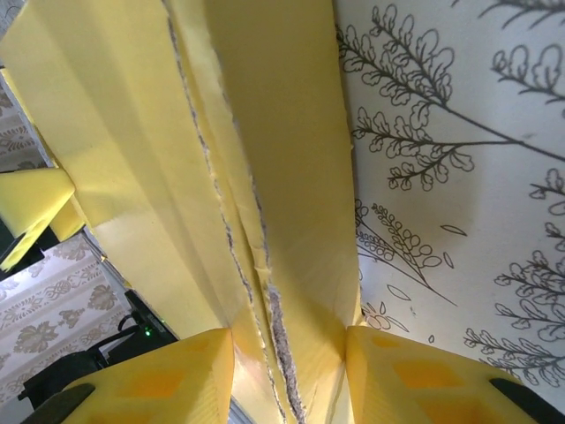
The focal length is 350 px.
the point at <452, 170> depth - 6 cm
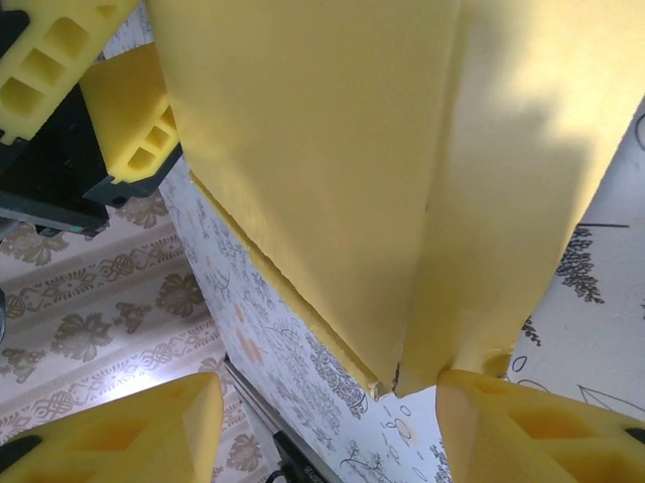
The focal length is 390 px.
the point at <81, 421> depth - 7 cm
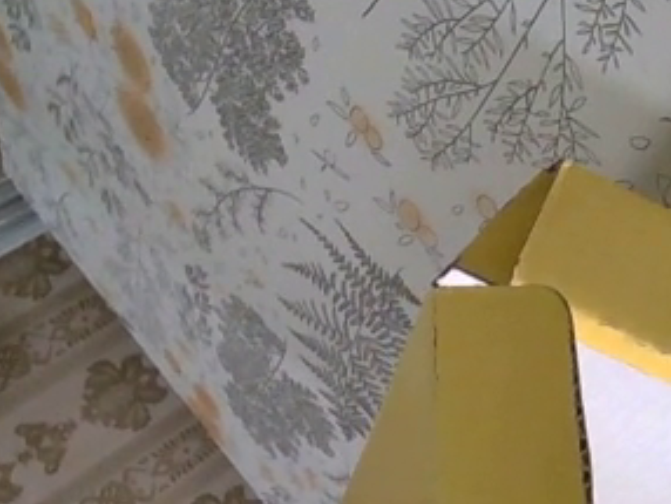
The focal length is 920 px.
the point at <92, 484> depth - 73 cm
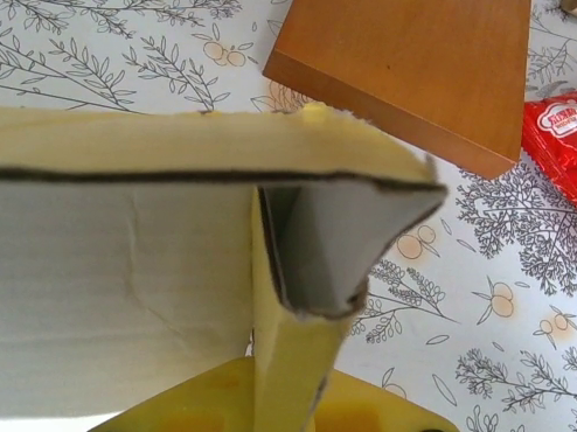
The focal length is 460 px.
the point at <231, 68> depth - 20 cm
